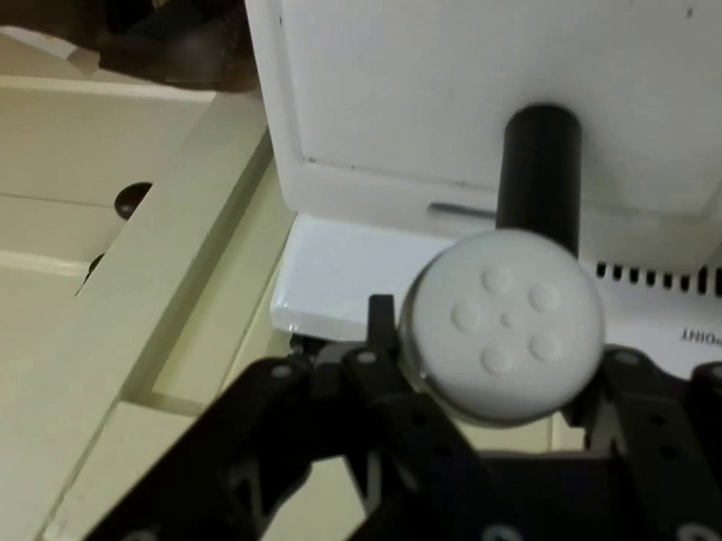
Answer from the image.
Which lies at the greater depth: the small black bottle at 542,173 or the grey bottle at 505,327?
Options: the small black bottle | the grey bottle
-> the small black bottle
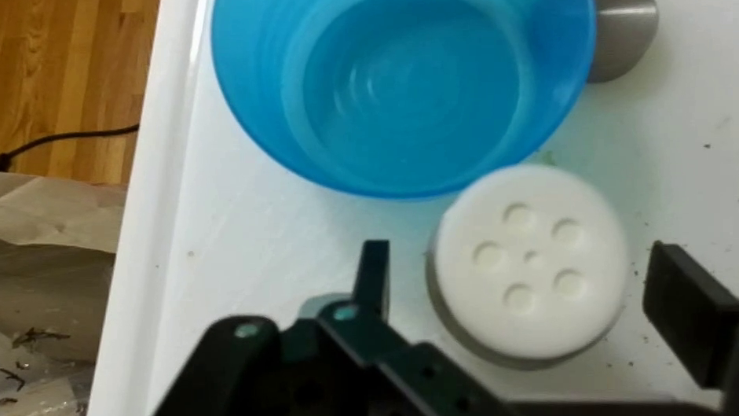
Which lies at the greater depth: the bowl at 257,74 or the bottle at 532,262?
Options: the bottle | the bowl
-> the bowl
